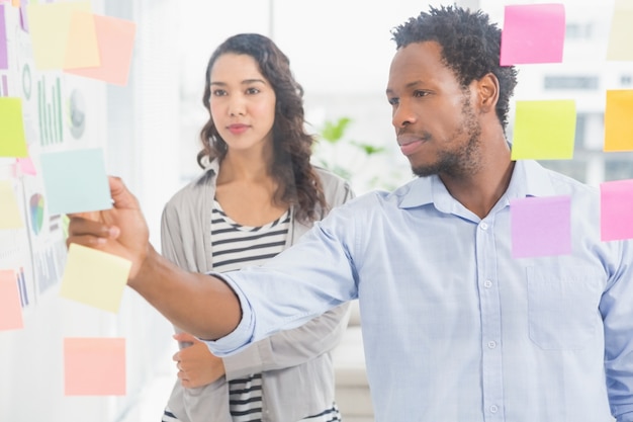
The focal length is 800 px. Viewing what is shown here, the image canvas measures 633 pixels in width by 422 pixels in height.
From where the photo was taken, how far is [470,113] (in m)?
1.14

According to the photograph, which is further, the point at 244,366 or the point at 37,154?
the point at 37,154

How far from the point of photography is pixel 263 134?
5.10 ft

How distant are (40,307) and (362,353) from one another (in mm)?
1297

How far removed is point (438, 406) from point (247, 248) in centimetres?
51

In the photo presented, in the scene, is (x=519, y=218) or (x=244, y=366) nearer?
(x=519, y=218)

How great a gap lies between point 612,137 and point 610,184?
2.4 inches

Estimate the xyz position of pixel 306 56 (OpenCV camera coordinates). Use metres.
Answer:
(-0.05, -0.75, 3.89)

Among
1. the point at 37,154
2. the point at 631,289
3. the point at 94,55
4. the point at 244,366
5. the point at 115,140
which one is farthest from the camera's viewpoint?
the point at 115,140

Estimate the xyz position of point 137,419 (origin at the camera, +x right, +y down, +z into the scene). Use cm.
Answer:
(-68, 79, 305)

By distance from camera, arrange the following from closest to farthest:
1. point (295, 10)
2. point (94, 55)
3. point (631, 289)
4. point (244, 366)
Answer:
point (94, 55), point (631, 289), point (244, 366), point (295, 10)

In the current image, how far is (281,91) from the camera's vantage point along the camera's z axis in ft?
5.30

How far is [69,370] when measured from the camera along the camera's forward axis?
93cm

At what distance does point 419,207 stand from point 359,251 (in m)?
0.11

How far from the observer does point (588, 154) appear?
174 inches

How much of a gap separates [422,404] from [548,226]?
0.97ft

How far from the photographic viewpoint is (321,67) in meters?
3.92

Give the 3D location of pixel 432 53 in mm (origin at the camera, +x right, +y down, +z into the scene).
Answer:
(164, -224, 1137)

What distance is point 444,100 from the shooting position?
1112mm

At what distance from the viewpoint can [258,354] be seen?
1406 mm

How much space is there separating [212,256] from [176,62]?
2226mm

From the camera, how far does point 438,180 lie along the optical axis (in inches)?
45.9

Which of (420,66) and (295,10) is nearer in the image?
(420,66)
